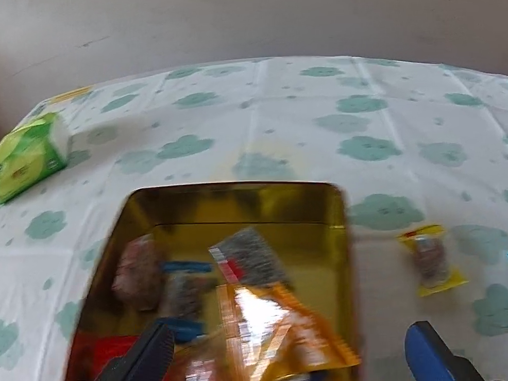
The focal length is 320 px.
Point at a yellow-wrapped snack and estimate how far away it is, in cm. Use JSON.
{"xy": [275, 339], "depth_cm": 17.0}
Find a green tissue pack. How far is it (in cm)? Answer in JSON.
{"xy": [29, 153], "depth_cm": 31.0}
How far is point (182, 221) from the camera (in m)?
0.269
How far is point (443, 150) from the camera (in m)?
0.330
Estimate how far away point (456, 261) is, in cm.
24.2
